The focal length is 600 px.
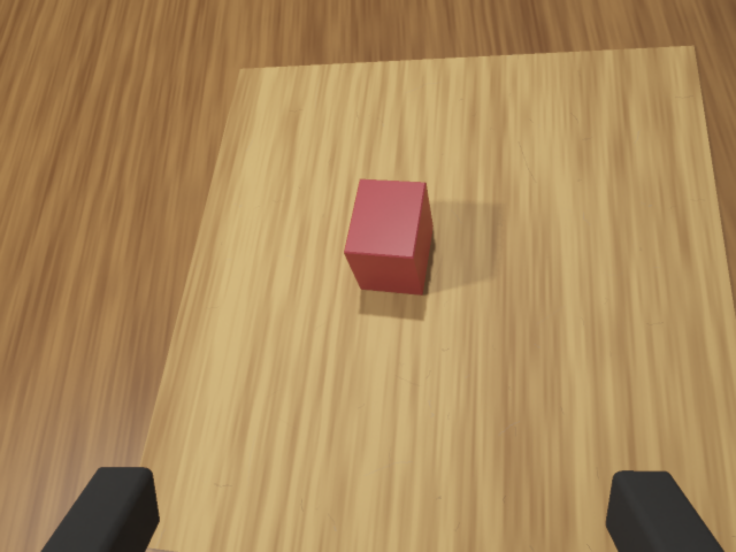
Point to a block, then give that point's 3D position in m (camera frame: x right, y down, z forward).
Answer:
[390,236], at (0.011, -0.019, 0.294)

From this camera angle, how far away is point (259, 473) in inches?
11.93

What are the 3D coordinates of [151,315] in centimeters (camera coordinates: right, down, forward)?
(-12.8, 2.3, 35.6)

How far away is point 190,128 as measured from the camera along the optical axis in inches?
16.29

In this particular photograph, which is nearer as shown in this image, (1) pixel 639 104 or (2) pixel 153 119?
(1) pixel 639 104

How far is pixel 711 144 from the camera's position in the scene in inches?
13.31

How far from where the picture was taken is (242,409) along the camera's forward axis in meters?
0.32

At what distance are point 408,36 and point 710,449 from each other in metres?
0.31

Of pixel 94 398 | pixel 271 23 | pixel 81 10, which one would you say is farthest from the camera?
pixel 81 10

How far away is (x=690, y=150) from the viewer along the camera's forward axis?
1.105 ft

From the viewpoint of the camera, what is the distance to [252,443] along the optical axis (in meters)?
0.31

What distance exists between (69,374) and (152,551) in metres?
0.12

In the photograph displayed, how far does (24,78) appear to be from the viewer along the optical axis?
46.7 centimetres

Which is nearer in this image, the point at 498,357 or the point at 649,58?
the point at 498,357

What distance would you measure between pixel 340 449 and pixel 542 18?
0.996 feet

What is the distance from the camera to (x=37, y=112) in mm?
448

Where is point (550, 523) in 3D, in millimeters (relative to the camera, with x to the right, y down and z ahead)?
(82, 111, 270)

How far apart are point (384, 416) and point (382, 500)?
0.04 m
